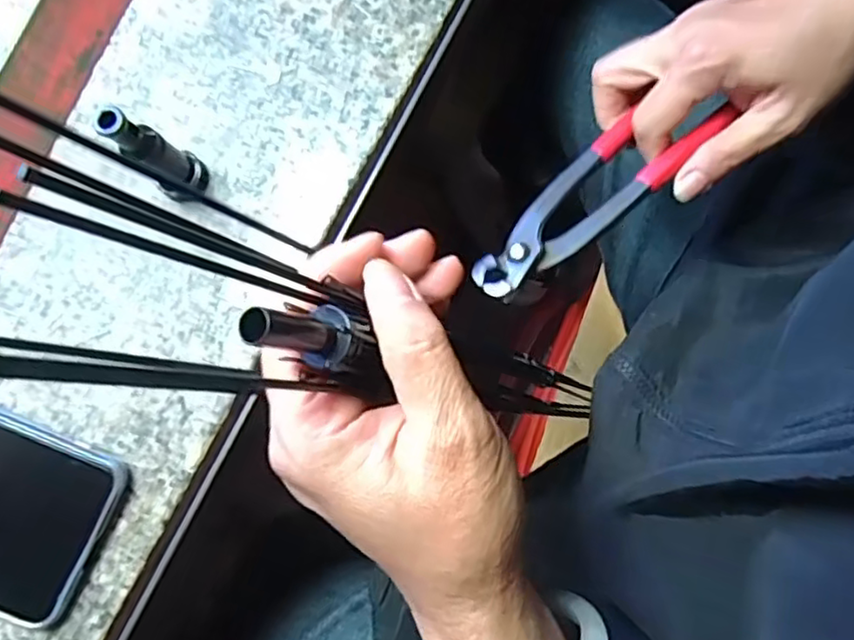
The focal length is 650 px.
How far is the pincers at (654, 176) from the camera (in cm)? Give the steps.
Endpoints: (502, 299), (727, 104)
Real size: about 14.9 cm
Size in pixels = sqrt((727 - 502)^2 + (299 - 104)^2) = 298 px
Depth = focal length * real size / size in pixels = 650 * 14.9 / 298 = 32.5 cm
